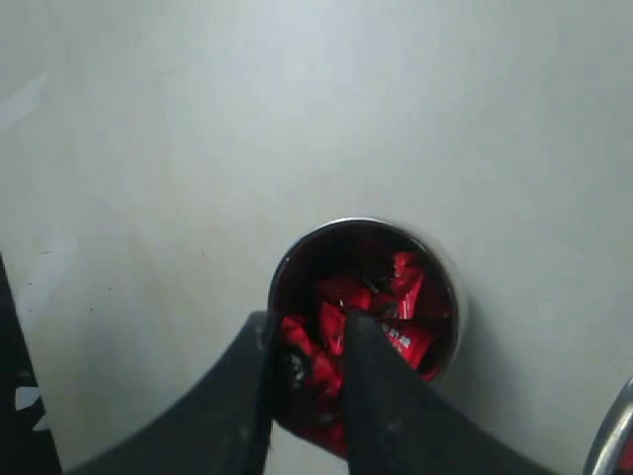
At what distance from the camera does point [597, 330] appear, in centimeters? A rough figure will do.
About 21 cm
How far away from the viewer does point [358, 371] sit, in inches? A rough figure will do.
About 3 in
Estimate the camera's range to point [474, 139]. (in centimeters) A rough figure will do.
About 24 cm
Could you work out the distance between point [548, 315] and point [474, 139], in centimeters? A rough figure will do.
About 9 cm
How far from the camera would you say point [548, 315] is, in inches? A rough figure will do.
About 9 in
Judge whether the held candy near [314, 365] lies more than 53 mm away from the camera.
Yep
